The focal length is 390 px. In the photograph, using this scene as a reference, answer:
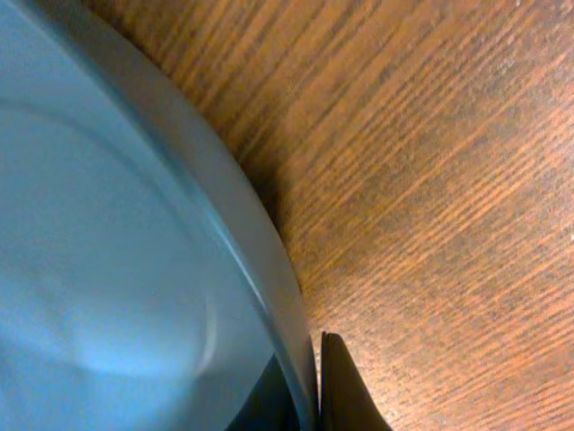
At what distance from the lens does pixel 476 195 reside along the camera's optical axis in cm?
8.7

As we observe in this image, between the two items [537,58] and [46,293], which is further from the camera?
[46,293]

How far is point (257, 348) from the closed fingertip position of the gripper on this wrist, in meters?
0.02

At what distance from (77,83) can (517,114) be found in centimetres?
10.1

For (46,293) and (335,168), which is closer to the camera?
(335,168)

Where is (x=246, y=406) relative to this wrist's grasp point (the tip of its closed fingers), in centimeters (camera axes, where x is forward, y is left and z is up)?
(-3.0, 1.0, 0.3)

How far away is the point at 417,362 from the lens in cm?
10.9

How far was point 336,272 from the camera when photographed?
10.5 cm

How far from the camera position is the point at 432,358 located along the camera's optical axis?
10.7 centimetres

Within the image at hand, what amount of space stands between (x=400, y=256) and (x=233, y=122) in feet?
0.18

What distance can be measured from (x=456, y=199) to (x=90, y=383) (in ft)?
0.47

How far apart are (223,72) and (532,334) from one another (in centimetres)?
10.1

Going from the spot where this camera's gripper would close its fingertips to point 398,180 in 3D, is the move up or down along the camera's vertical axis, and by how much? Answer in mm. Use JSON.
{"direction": "up", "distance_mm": 43}

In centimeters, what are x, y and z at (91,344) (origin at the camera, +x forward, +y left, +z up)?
(14.0, 6.9, -4.6)

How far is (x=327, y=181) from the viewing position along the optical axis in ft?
0.31

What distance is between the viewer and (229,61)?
9.1 cm

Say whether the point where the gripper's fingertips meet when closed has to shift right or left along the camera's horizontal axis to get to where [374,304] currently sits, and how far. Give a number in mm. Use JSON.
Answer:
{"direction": "right", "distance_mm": 21}

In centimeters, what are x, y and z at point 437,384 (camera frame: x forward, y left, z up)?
(11.0, -4.3, -4.9)

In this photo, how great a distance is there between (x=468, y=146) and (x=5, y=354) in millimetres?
183

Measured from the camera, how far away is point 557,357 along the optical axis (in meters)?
0.10

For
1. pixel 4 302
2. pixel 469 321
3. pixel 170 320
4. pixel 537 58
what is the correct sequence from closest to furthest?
pixel 537 58 < pixel 469 321 < pixel 170 320 < pixel 4 302

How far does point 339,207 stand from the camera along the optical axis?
0.10 m

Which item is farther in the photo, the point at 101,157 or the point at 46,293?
the point at 46,293

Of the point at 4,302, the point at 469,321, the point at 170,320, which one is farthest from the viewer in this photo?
the point at 4,302

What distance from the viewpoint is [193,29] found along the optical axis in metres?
0.09

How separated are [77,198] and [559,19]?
0.12 m

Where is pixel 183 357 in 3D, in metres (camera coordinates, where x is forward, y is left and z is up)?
(0.128, 0.034, -0.046)
